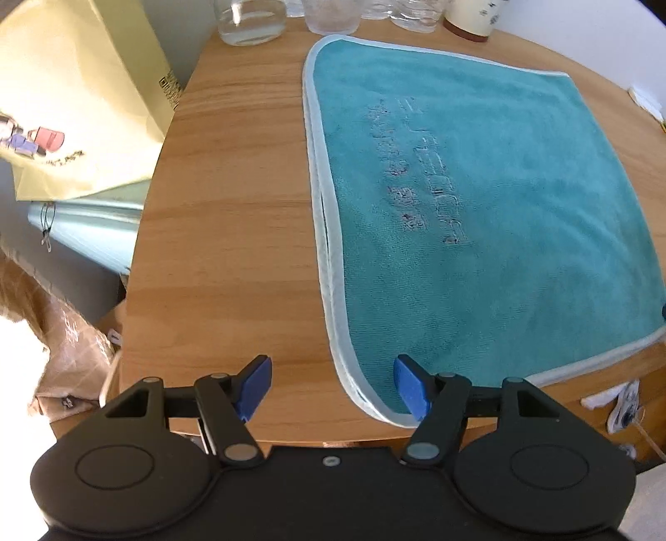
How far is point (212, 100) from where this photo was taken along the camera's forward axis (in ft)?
0.716

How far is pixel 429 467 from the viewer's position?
0.173ft

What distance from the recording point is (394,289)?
0.576ft

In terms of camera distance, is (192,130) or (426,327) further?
(192,130)

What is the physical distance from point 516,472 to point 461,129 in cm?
24.2

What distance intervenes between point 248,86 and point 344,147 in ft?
0.368

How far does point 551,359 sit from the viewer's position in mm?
165

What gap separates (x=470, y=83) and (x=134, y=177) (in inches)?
14.53

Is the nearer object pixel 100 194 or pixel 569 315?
pixel 569 315

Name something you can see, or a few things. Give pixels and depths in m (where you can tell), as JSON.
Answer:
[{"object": "pale yellow paper bag", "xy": [70, 96]}, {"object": "towel", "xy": [478, 207], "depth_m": 0.192}]

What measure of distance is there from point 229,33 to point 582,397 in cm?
45.0

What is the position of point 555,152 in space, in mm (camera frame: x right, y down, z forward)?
(207, -119, 215)

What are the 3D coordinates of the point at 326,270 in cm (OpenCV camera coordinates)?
(-0.3, -0.6, 17.6)

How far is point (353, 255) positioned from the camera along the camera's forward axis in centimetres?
18.0

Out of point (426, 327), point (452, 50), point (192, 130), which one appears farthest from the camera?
point (452, 50)

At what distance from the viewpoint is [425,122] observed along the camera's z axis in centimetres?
21.2

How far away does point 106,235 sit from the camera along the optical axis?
0.328m

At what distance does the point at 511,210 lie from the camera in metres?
0.194
